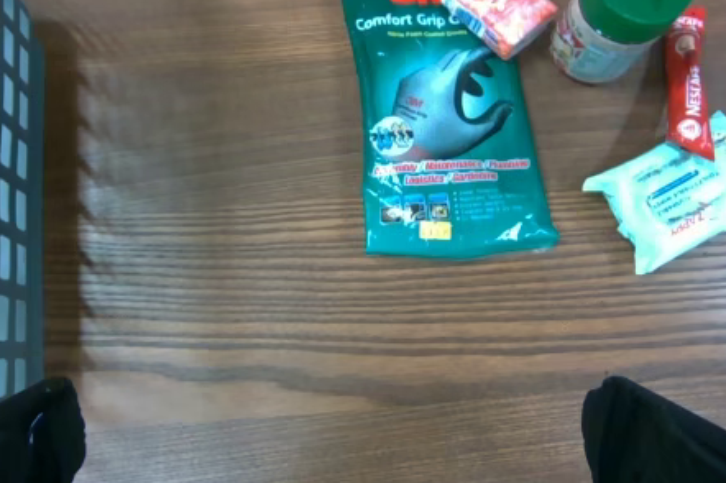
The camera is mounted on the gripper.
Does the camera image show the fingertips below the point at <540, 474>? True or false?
False
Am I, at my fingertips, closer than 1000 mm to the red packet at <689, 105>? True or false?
True
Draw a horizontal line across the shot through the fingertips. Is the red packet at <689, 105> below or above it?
Above
